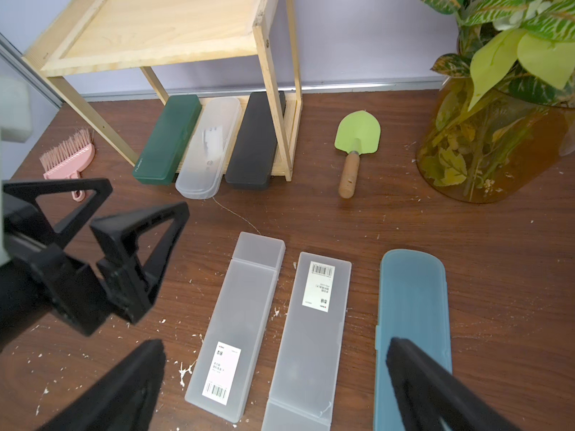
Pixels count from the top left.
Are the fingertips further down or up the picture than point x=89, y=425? up
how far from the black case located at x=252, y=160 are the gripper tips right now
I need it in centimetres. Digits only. 34.5
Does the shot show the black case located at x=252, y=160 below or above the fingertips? above
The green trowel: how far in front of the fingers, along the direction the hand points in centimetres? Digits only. 38.0
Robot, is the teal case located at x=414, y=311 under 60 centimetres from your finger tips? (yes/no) yes
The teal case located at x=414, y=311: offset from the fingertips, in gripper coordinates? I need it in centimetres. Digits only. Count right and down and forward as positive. (+17.7, +13.8, +15.2)
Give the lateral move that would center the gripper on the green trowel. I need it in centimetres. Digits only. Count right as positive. +15.8
